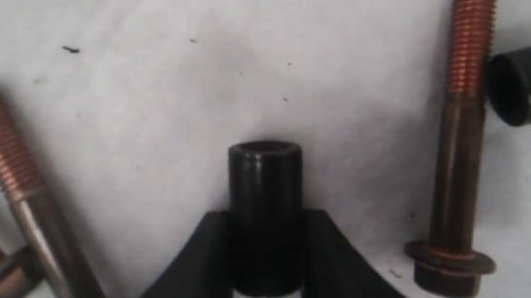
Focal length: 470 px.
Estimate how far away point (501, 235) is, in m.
0.128
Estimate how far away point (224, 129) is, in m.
0.121
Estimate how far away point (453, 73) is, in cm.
11.3
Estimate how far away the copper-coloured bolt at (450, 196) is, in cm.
11.0
